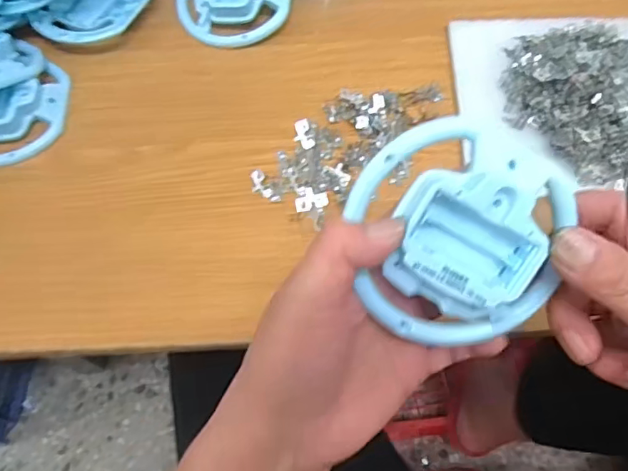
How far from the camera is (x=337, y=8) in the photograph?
457mm

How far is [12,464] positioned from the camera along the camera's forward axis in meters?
1.007

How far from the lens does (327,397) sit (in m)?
0.234

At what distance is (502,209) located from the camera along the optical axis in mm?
223

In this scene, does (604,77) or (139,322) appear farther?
(604,77)

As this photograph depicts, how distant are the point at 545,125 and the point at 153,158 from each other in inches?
11.17

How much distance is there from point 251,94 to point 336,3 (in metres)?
0.119

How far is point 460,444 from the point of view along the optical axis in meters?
0.827

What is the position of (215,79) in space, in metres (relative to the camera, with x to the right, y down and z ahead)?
(-0.080, -0.126, 0.422)

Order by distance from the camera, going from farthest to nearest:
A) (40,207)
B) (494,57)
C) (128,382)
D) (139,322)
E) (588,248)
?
(128,382) → (494,57) → (40,207) → (139,322) → (588,248)

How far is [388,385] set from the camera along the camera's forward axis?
0.862ft

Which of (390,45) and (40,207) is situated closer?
(40,207)

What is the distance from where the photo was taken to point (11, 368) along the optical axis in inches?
40.37

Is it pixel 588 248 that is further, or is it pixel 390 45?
pixel 390 45

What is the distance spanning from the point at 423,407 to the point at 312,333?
2.881ft

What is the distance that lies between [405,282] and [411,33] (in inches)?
11.71

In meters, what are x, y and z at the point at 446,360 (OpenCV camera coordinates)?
(0.068, 0.065, 0.279)

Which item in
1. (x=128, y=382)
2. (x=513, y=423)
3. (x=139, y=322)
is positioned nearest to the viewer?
(x=139, y=322)

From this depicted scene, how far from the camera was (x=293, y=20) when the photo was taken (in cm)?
44.8

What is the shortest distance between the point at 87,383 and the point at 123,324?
83.5cm

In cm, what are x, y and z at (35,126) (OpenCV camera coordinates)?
(-21.7, -8.5, 40.1)

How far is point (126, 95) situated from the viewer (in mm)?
406

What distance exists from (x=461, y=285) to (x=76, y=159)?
29.5 centimetres
